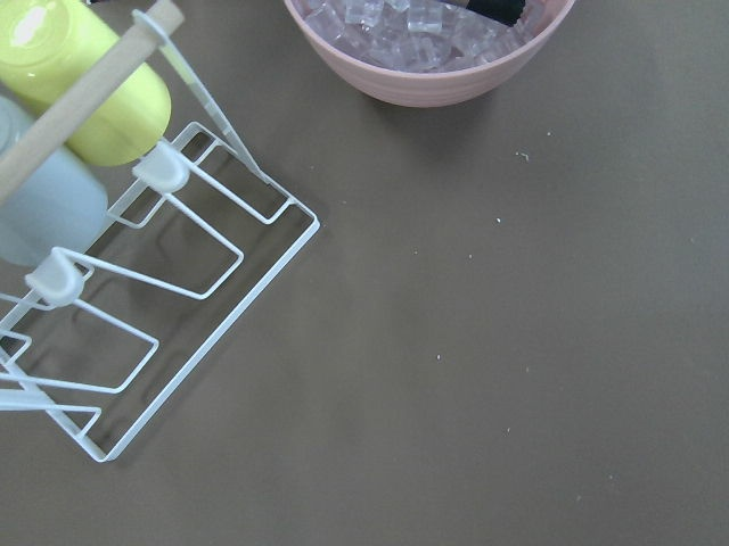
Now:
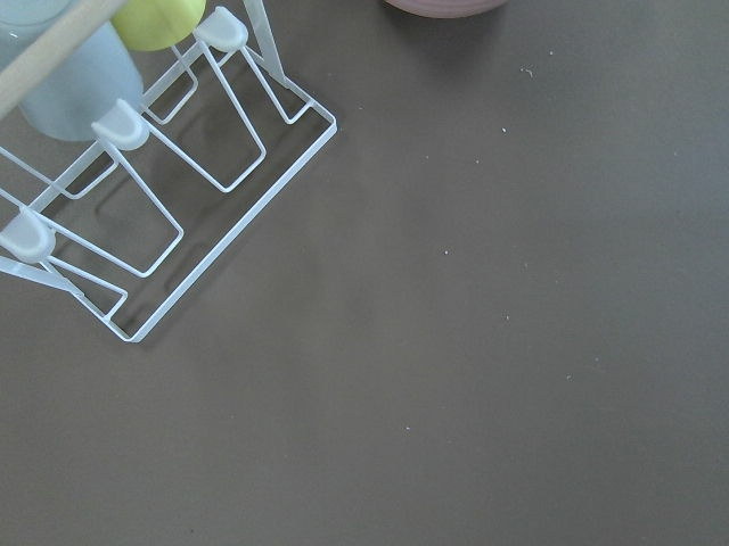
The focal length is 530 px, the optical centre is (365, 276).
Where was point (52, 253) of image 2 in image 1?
[26, 369]
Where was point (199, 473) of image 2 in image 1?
out of view
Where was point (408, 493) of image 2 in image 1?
out of view
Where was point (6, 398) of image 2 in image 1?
out of view
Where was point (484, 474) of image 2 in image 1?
out of view
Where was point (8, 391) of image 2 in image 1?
out of view
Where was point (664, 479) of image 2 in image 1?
out of view
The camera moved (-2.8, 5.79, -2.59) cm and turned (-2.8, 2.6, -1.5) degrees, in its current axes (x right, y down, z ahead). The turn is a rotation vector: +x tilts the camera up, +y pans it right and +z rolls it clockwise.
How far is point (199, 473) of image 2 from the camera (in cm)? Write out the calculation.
Same point in image 1: out of view, so can't triangulate
Depth ~ 37.3 cm
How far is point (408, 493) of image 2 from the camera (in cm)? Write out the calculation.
Same point in image 1: out of view, so can't triangulate
Depth ~ 37.0 cm
